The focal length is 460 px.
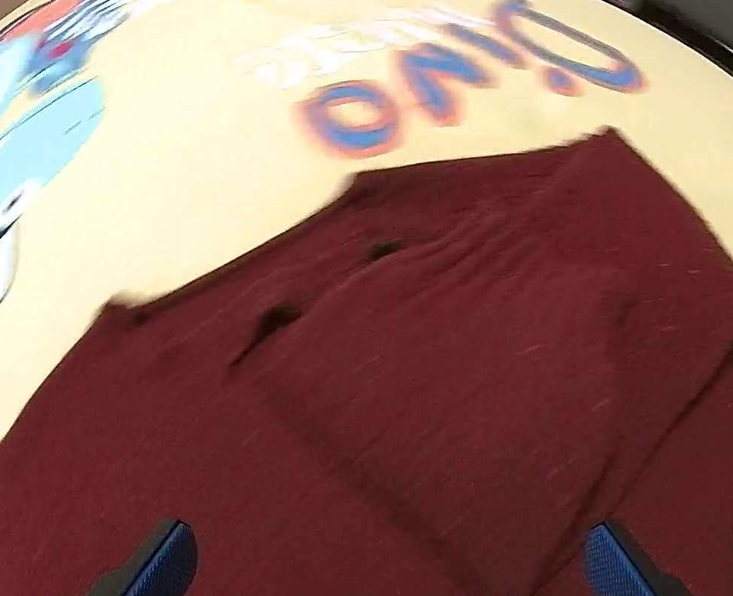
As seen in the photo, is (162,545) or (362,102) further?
(362,102)

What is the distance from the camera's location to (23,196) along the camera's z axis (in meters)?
0.49

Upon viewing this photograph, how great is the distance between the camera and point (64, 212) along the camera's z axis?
1.440 feet

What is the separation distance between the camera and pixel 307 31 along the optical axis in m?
0.58

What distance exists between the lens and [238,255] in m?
0.35

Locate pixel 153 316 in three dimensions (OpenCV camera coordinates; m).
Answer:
(-0.156, 0.008, 0.317)

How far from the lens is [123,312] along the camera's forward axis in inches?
12.66

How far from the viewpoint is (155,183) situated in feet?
1.40

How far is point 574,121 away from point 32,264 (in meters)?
0.57

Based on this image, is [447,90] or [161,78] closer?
[447,90]

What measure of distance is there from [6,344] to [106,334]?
16.0 centimetres

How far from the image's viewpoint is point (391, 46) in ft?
1.71

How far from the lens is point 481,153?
0.39 metres

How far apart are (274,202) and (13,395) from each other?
289 mm

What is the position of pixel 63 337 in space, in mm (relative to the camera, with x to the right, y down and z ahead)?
(-264, 21, 342)

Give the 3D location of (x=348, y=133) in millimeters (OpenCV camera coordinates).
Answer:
(-18, -156, 419)

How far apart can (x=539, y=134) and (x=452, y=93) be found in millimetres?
102

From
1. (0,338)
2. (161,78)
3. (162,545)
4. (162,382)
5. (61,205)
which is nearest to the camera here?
(162,545)

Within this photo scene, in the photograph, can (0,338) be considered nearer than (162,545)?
No

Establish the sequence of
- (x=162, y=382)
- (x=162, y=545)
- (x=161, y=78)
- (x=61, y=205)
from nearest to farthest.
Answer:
(x=162, y=545) → (x=162, y=382) → (x=61, y=205) → (x=161, y=78)

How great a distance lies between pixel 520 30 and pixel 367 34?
0.20 meters

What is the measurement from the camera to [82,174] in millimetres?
472

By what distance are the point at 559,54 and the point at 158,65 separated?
57.0 centimetres
